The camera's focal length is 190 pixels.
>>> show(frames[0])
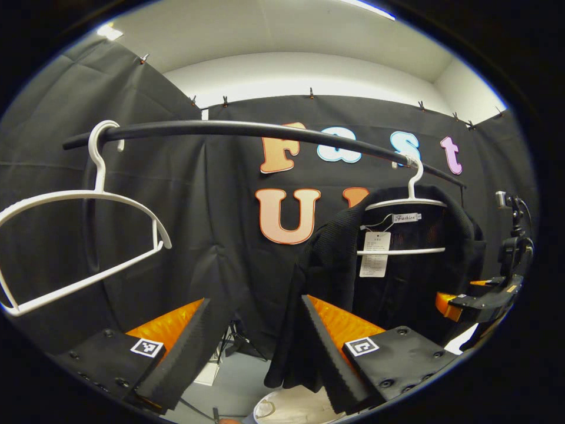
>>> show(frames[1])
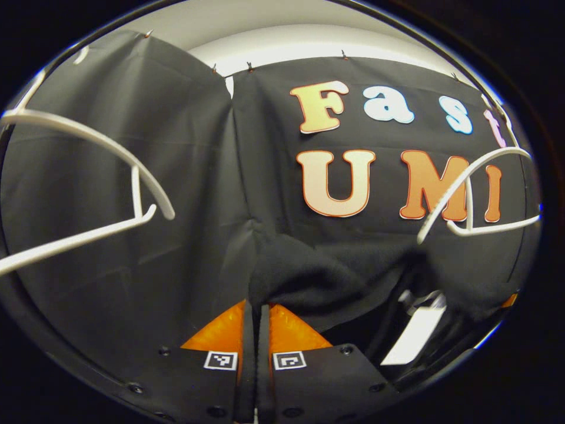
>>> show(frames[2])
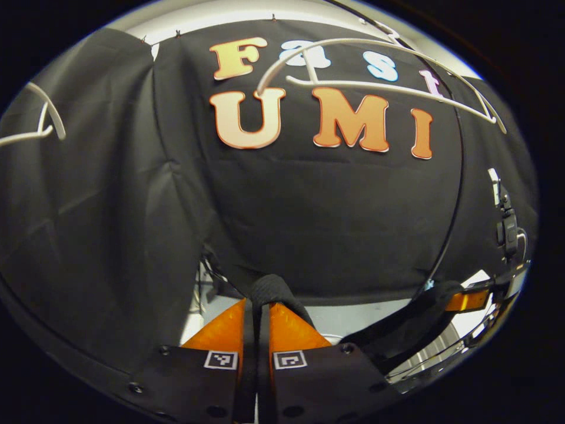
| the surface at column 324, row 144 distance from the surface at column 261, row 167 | 31.5 centimetres |
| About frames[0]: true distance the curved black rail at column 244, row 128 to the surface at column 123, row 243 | 55.7 centimetres |
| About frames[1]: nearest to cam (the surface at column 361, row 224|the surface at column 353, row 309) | the surface at column 353, row 309 |
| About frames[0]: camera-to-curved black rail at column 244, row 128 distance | 20.1 centimetres |
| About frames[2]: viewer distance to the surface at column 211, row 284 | 123.6 centimetres |
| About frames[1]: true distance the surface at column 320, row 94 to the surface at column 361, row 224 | 75.8 centimetres |
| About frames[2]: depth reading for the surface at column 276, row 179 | 87.6 centimetres |
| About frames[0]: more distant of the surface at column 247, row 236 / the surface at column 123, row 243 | the surface at column 247, row 236 |
